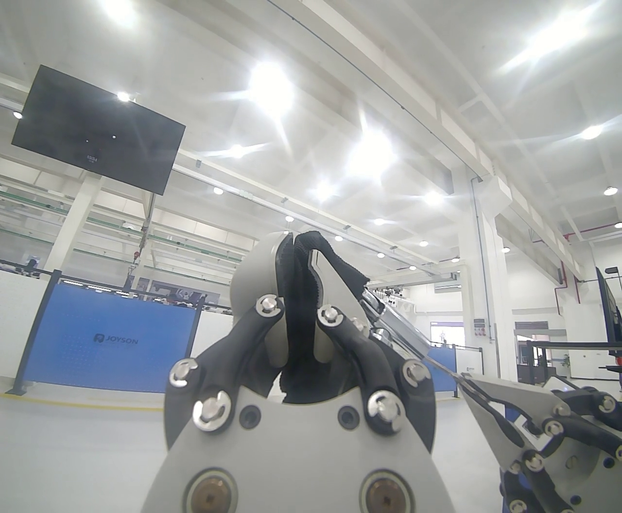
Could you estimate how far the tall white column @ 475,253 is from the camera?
Roughly 590 centimeters.
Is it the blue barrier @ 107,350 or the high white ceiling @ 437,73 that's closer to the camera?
The blue barrier.
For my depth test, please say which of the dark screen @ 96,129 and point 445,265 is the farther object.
Point 445,265.
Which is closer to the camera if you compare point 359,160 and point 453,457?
Point 453,457.
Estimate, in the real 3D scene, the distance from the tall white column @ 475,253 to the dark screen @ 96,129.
Roughly 762 centimeters.
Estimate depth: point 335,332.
Roughly 8 centimeters.
